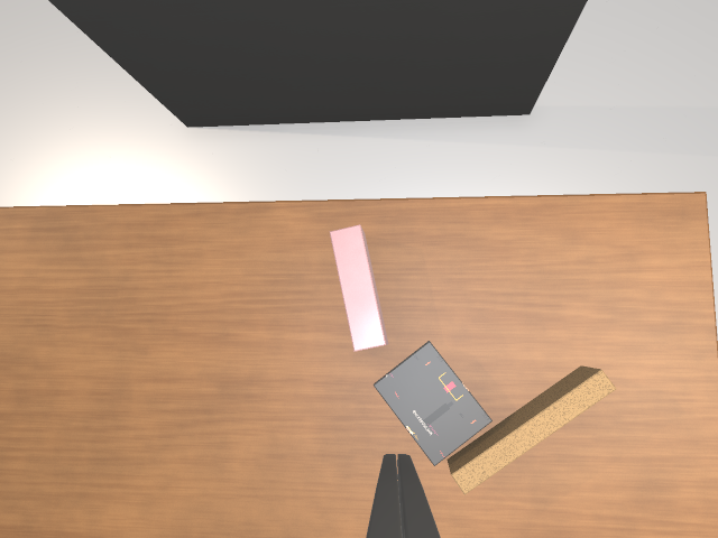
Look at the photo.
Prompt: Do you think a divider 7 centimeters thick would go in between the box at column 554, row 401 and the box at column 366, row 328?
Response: yes

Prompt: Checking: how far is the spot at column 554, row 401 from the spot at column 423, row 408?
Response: 9 centimeters

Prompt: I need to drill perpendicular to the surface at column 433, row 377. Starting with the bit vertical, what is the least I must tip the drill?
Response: 0°

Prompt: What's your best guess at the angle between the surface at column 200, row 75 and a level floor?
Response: 90°

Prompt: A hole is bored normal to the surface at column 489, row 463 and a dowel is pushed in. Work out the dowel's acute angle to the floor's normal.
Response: 0°

